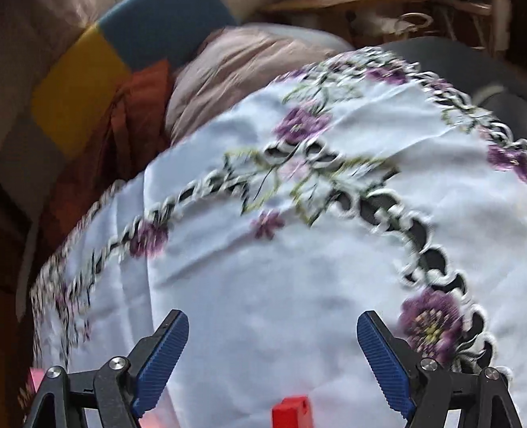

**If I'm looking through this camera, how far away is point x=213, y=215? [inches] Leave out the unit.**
9.3

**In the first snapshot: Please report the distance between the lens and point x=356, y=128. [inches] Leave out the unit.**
8.9

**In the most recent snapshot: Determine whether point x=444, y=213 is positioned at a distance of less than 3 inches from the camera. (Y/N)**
N.

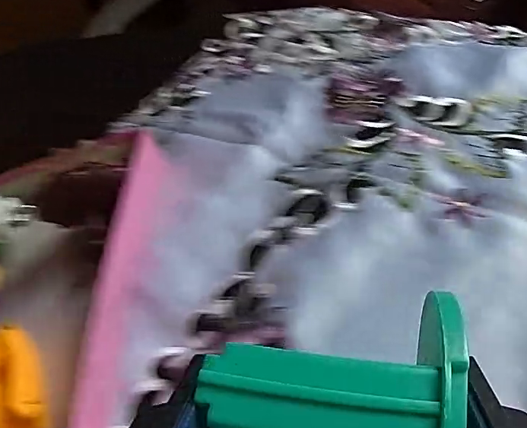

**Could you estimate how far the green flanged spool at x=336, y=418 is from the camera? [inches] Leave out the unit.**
3.6

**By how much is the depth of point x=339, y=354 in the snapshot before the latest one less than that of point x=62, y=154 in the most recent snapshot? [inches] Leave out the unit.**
7.6

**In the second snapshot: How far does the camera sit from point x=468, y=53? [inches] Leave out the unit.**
13.0

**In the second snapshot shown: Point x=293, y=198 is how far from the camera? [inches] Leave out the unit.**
10.7

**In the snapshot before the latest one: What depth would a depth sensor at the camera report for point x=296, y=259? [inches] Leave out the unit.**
7.1

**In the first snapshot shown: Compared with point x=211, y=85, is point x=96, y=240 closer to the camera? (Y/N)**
Y.

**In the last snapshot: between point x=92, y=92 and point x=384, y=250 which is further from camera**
point x=92, y=92

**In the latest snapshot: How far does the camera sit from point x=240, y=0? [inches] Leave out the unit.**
29.7

